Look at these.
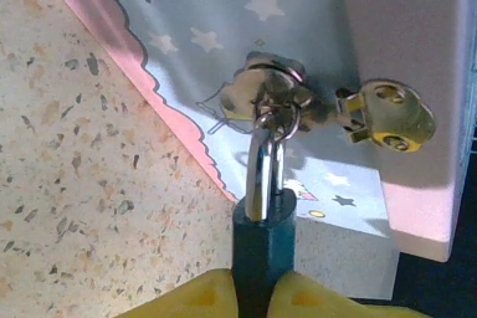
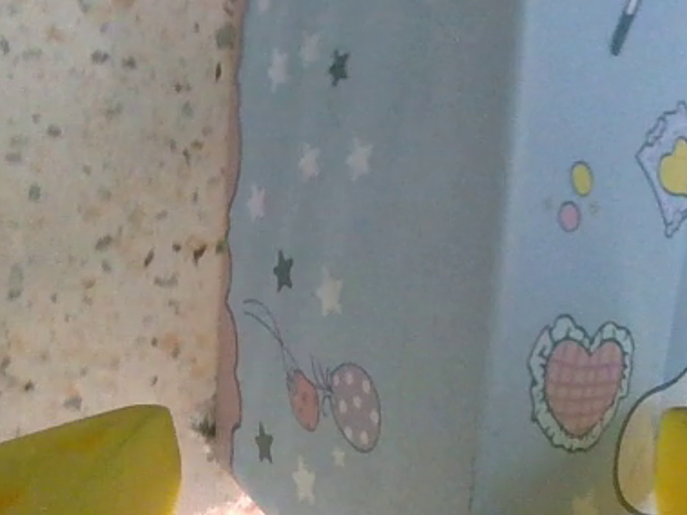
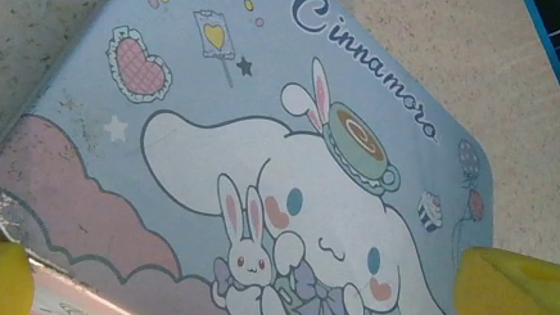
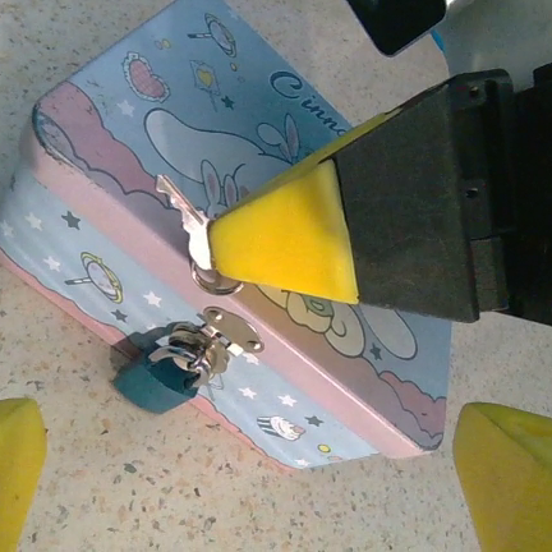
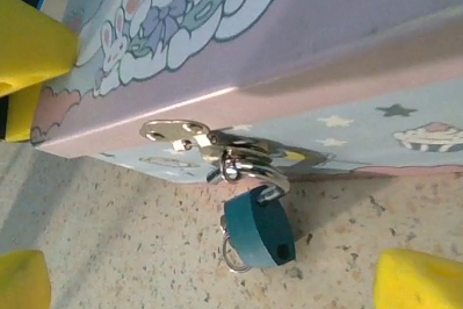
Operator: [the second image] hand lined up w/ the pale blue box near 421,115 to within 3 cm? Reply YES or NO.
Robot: NO
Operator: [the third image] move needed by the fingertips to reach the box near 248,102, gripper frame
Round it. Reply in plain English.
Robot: The three-part move needed to put the fingertips on the box near 248,102 is 0 cm right, 1 cm up and 5 cm forward.
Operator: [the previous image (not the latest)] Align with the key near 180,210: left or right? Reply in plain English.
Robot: To reach the key near 180,210, the hand has to go left.
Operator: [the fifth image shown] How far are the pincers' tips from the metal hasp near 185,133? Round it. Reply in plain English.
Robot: Distance from the fingertips to the metal hasp near 185,133: 3 cm.
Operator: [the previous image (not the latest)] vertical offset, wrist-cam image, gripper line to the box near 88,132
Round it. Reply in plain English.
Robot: Relative to where the jaws point in the wrist view, the box near 88,132 is 4 cm up.
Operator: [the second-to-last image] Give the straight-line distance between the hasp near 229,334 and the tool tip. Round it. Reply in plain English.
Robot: Straight-line range from the fingertips to the hasp near 229,334: 7 cm.
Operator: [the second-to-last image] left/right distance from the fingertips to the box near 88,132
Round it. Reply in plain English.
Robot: The lateral shift required before the jaws line up with the box near 88,132 is 5 cm left.
